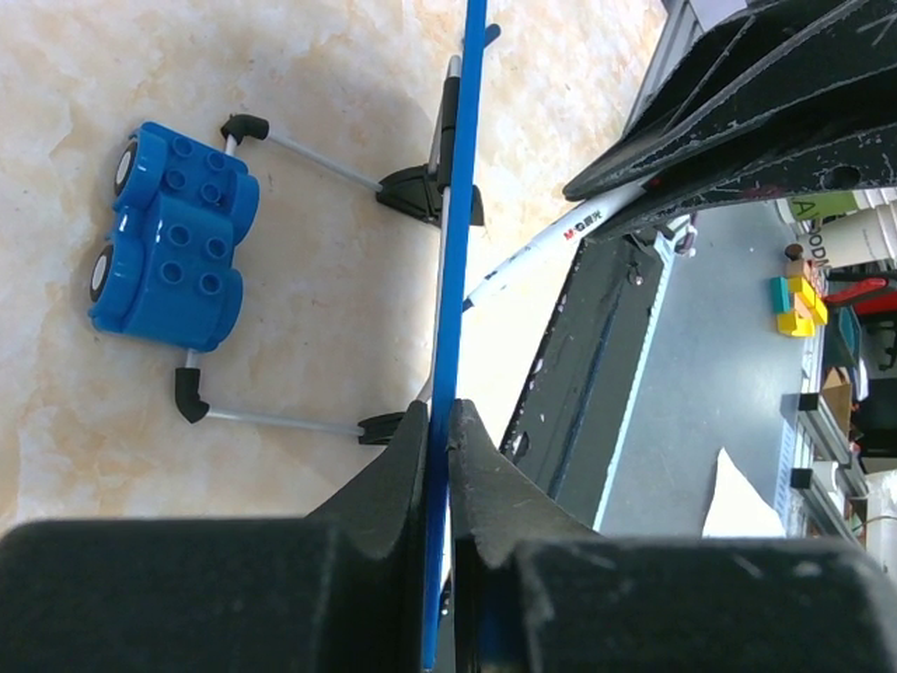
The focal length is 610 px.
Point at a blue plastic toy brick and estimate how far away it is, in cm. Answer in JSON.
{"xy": [166, 283], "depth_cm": 23.8}
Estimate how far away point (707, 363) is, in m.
0.669
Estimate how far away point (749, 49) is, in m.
0.194
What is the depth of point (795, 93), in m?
0.165
